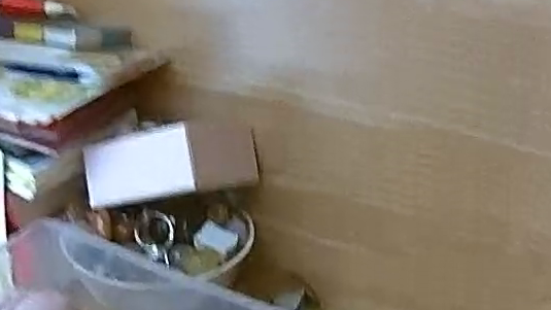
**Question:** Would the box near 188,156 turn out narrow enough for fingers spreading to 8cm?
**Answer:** Yep.

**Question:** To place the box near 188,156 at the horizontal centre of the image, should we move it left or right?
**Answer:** Right.

